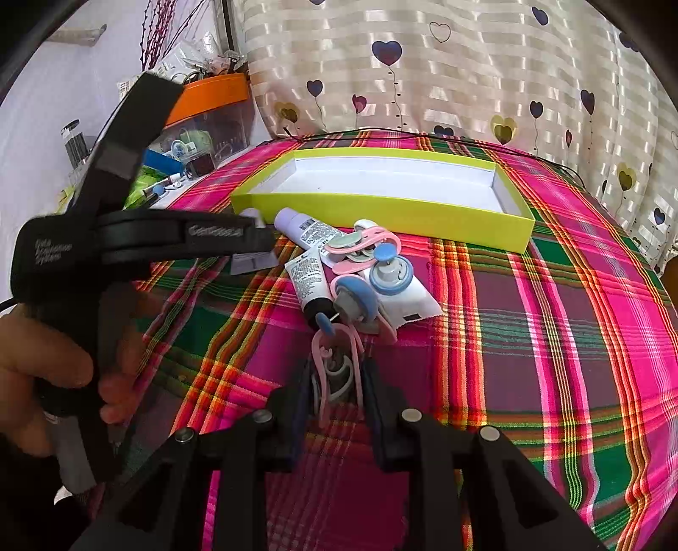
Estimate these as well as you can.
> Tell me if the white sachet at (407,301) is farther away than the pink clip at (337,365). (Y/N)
Y
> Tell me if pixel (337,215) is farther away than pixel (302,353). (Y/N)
Y
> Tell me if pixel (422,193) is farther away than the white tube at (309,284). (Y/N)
Y
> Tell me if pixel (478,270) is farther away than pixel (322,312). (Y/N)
Y
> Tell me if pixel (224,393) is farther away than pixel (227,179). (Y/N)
N
